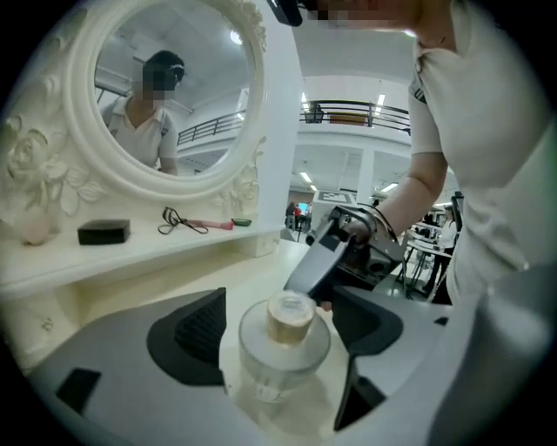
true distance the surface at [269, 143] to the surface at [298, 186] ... 214.8 inches
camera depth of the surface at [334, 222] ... 5.7 inches
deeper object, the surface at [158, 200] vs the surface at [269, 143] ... the surface at [269, 143]
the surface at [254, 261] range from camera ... 14.2 inches
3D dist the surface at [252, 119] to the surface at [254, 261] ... 19.3 inches
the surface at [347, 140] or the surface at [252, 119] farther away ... the surface at [347, 140]
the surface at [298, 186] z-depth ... 226.8 inches
